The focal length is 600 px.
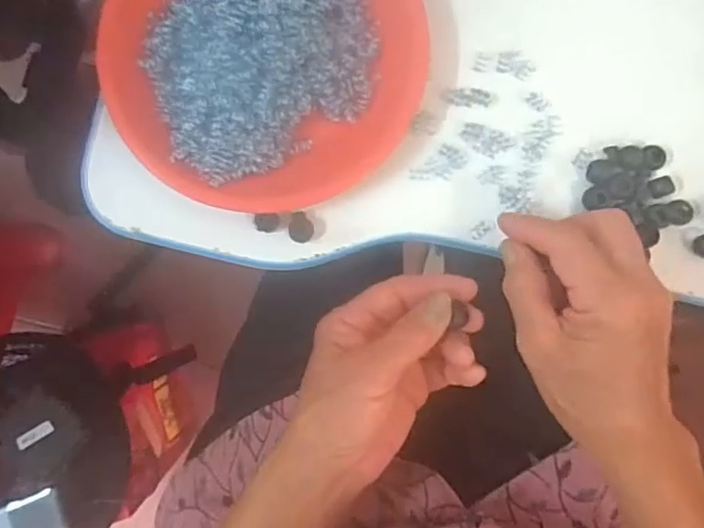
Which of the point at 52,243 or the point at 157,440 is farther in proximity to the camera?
the point at 52,243

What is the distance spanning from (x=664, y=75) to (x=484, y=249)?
168 millimetres

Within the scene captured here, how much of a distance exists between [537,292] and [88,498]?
0.54m

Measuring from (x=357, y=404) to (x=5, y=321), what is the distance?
790mm

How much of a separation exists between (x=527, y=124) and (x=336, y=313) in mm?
170

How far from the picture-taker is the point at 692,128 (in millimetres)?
390

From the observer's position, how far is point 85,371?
670 millimetres

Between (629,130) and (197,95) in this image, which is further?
(629,130)

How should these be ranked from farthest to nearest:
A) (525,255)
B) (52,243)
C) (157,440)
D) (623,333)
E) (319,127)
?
1. (52,243)
2. (157,440)
3. (319,127)
4. (525,255)
5. (623,333)

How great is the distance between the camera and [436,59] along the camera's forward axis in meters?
0.38

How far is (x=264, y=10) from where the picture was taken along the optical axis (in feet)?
1.12

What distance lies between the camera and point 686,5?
395mm

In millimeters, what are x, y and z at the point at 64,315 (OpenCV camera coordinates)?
(-483, 85, 992)

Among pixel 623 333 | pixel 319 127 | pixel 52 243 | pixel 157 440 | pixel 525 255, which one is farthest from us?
pixel 52 243

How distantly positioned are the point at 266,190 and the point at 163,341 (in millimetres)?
657

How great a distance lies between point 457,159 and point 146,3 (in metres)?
0.22

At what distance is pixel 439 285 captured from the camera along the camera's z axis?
0.35 metres

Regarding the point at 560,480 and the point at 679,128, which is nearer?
the point at 679,128

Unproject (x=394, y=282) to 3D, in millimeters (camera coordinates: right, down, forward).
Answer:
(24, 10, 355)

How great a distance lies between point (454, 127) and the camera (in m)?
0.38

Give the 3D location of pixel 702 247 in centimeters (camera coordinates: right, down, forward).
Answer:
(21.7, -1.1, 38.3)

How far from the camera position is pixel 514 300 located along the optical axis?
1.111 feet

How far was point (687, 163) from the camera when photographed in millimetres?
388
